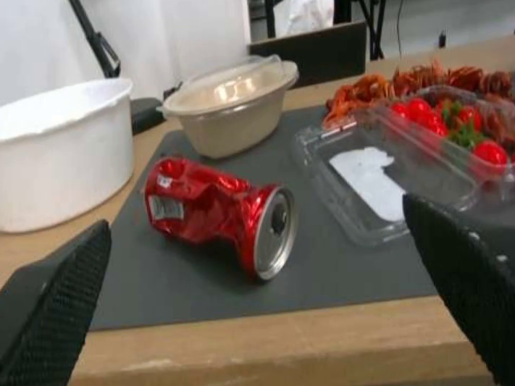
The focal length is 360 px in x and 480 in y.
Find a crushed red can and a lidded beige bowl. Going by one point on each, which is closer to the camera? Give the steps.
Crushed red can: pixel (218, 216), depth ~ 26.0 cm
Lidded beige bowl: pixel (232, 108), depth ~ 40.8 cm
Comparison: 26.0 < 40.8
Closer to the camera: crushed red can
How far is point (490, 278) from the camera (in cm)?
7.8
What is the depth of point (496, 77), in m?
0.446
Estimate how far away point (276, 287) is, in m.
0.245
